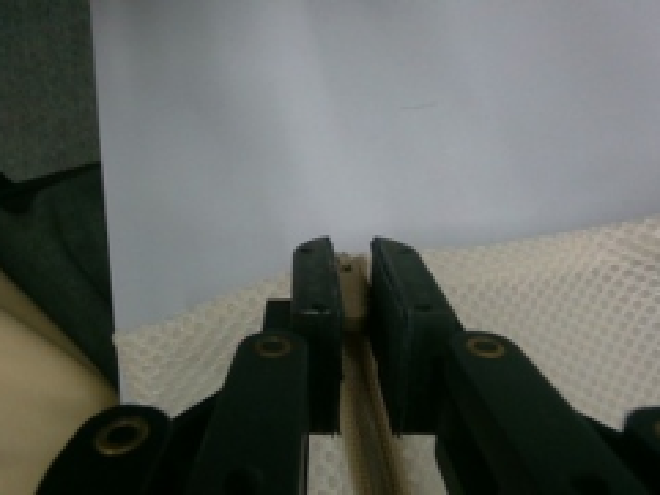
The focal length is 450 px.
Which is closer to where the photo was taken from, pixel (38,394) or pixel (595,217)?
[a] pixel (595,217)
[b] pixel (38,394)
[a]
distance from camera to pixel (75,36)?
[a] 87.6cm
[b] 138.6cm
[a]
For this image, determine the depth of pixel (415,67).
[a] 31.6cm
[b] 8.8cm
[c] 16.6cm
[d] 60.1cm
[c]
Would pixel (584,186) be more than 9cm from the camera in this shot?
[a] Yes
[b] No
[a]
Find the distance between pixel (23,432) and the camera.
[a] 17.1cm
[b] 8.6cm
[a]
